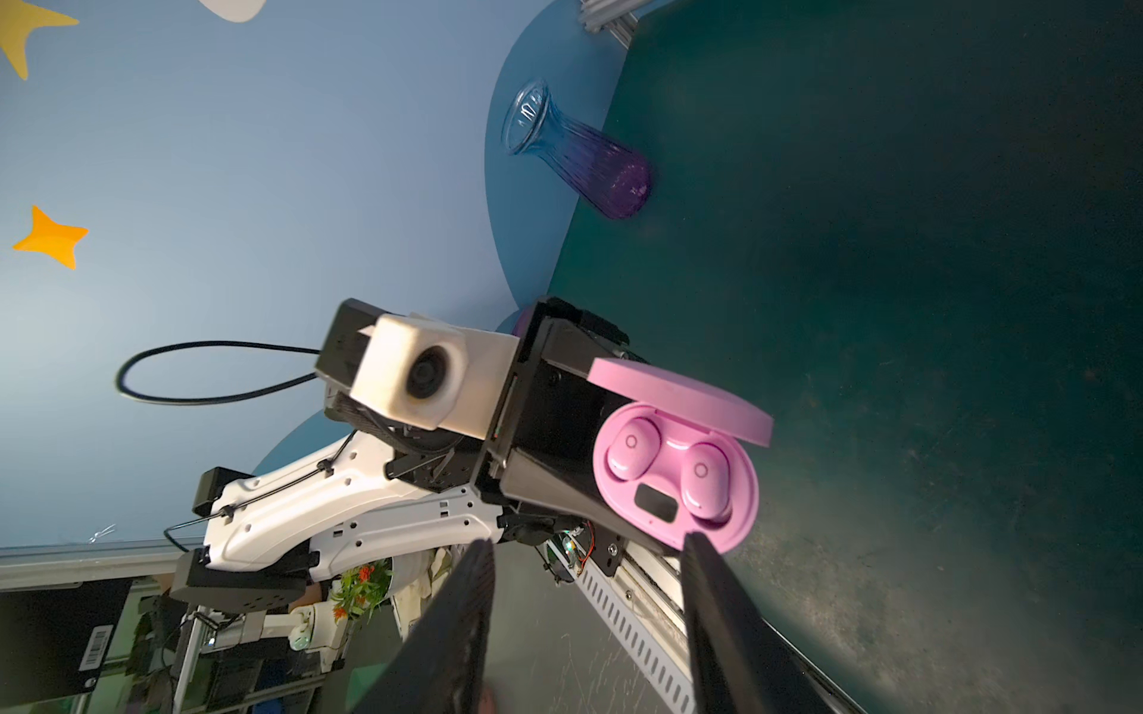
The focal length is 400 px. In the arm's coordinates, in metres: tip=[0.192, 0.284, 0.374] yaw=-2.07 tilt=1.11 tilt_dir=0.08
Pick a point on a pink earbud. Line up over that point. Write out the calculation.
Pink earbud: at (633, 452)
Where the gripper would land: (914, 526)
Error right in the picture ≈ -0.012 m
Error up in the picture ≈ 0.029 m
Picture right, in the arm's axes = (cos(yaw), sin(yaw)) = (cos(-2.07), sin(-2.07)) = (-0.479, -0.878)
Picture up, in the arm's axes = (-sin(yaw), cos(yaw)) = (0.878, -0.479)
Move = error right * picture right + error up * picture up = -0.012 * (-0.479, -0.878) + 0.029 * (0.878, -0.479) = (0.031, -0.003) m
Goal = tip + move = (0.192, 0.284) + (0.031, -0.003) = (0.223, 0.281) m
Length of the move = sqrt(0.031^2 + (-0.003)^2) = 0.031 m
Already lined up (within 0.02 m)? 0.031 >= 0.02, so no
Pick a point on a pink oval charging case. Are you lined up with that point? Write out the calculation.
Pink oval charging case: at (696, 415)
Where the gripper would land: (914, 526)
Error right in the picture ≈ 0.022 m (as if seen from straight overhead; perspective puts the point's pixel left of the landing spot)
Error up in the picture ≈ 0.033 m
Picture right, in the arm's axes = (cos(yaw), sin(yaw)) = (cos(-2.07), sin(-2.07)) = (-0.479, -0.878)
Picture up, in the arm's axes = (-sin(yaw), cos(yaw)) = (0.878, -0.479)
Move = error right * picture right + error up * picture up = 0.022 * (-0.479, -0.878) + 0.033 * (0.878, -0.479) = (0.018, -0.035) m
Goal = tip + move = (0.192, 0.284) + (0.018, -0.035) = (0.210, 0.249) m
Length of the move = sqrt(0.018^2 + (-0.035)^2) = 0.039 m
Lined up (within 0.02 m)? 0.039 >= 0.02, so no
